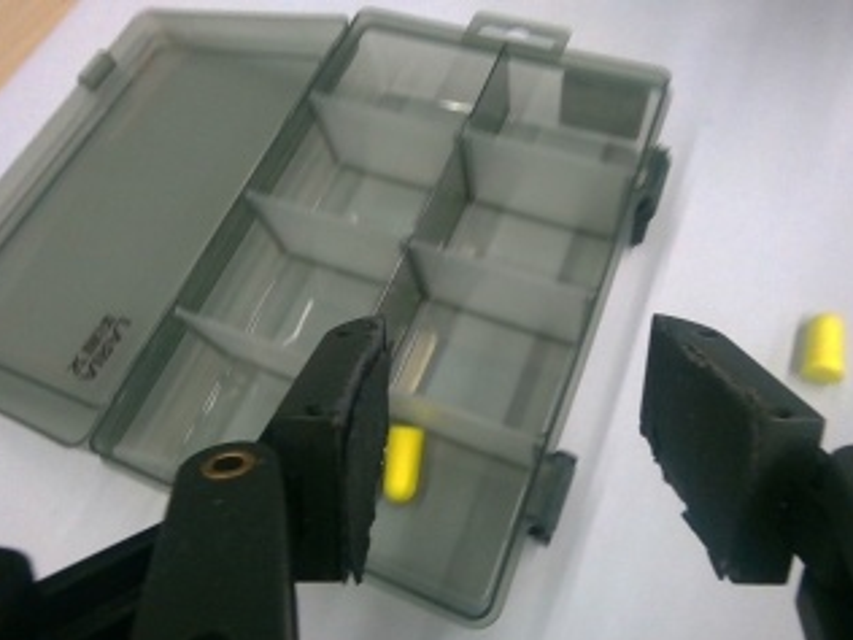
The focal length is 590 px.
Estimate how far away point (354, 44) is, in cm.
24.6
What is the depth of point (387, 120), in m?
0.221
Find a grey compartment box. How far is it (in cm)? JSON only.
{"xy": [290, 174], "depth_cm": 23.1}
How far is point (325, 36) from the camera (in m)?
0.264
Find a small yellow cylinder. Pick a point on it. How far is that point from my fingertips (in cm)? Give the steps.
Where the fingertips would meet: pixel (516, 363), depth ≈ 11.4 cm
Small yellow cylinder: pixel (406, 436), depth ≈ 19.9 cm
Forward = object depth - fingertip depth = 19.9 - 11.4 = 8.5 cm
Right of the fingertips ≈ -3.0 cm
Down from the fingertips ≈ 3.0 cm
Total distance = √(forward² + right² + down²) = √(8.5² + (-3.0)² + 3.0²) = 9.5 cm
